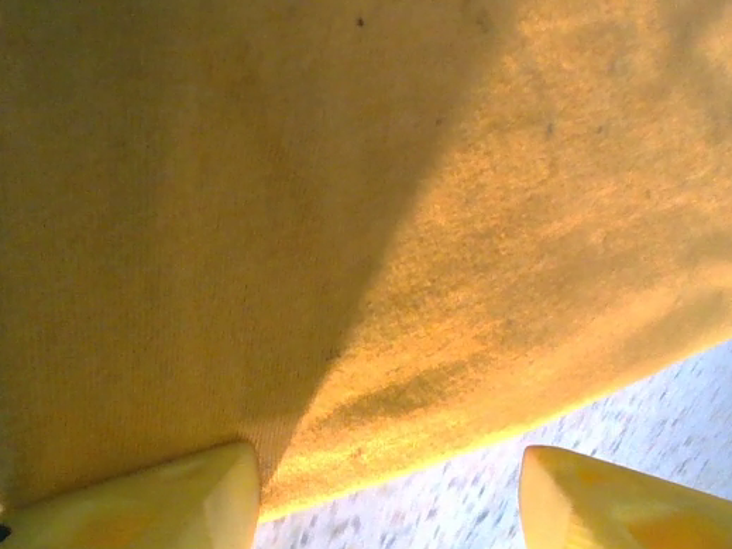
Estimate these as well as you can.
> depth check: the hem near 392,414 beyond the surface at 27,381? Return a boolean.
true
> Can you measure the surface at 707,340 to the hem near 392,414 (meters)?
0.110 meters
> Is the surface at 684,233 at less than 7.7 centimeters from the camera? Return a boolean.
false
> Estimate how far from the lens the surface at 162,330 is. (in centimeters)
7.6 centimeters
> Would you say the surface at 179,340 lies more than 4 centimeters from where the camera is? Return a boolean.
true
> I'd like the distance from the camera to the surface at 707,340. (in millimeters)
156 millimeters
